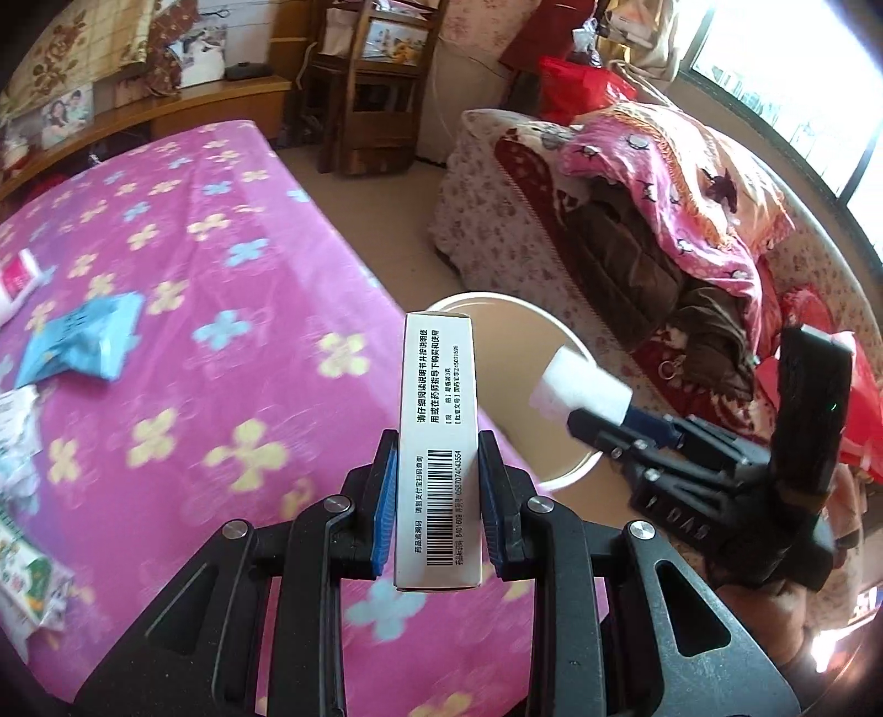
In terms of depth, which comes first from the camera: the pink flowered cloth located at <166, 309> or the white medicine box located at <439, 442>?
The white medicine box

